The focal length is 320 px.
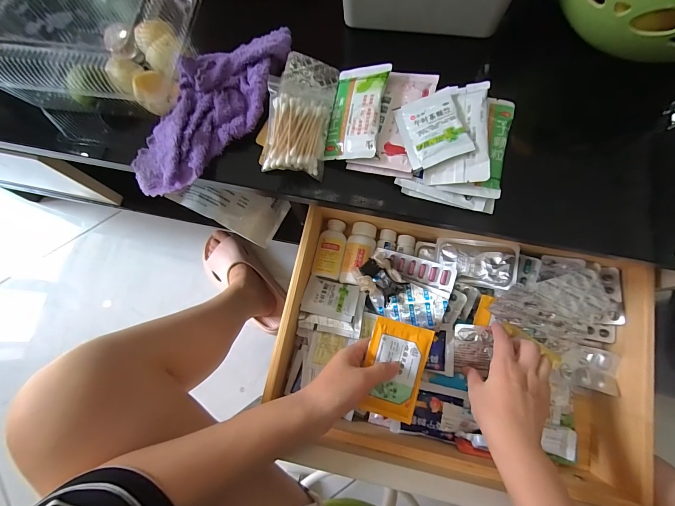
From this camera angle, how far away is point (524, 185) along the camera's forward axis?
0.473 metres

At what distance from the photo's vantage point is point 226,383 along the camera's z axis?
635 millimetres

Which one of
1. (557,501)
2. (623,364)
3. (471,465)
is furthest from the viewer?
(623,364)

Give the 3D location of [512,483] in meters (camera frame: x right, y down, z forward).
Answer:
(0.160, 0.211, 0.286)

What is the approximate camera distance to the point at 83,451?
28.0cm

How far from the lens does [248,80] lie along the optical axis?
33.3 centimetres

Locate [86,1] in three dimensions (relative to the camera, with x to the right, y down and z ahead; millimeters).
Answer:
(-243, -244, 316)

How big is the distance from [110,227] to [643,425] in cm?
102.5

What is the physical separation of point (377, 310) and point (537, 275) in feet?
0.717

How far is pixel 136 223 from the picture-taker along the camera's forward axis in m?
0.784

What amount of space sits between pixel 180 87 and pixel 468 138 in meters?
0.295

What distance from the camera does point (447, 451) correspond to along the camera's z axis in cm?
38.1

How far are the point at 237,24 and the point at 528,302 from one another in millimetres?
623

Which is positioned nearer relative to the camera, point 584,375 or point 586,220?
point 584,375

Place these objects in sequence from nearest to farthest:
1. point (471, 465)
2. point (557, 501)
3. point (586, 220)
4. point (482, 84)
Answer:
1. point (557, 501)
2. point (482, 84)
3. point (471, 465)
4. point (586, 220)

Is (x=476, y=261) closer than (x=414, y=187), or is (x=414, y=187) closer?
(x=414, y=187)

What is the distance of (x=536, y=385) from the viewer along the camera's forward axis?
341mm

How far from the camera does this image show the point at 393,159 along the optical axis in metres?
0.316

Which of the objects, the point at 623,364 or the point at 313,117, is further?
the point at 623,364

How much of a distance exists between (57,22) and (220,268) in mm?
447

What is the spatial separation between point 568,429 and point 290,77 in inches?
21.01

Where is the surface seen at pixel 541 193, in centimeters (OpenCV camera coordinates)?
(30.2, -8.9, 46.6)

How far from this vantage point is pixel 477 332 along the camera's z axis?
416 mm
